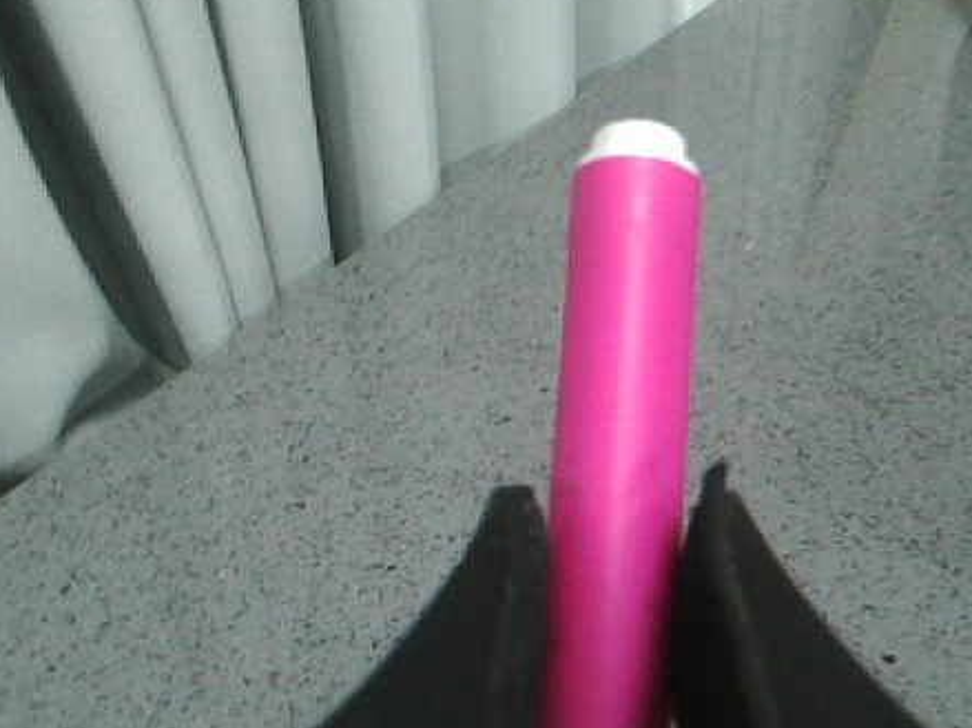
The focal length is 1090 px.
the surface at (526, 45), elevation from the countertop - 3.0 cm
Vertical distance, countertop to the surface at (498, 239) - 0.0 cm
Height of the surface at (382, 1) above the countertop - 8.7 cm
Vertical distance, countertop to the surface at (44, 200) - 6.6 cm
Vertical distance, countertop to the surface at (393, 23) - 7.7 cm
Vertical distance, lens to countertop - 25.3 cm
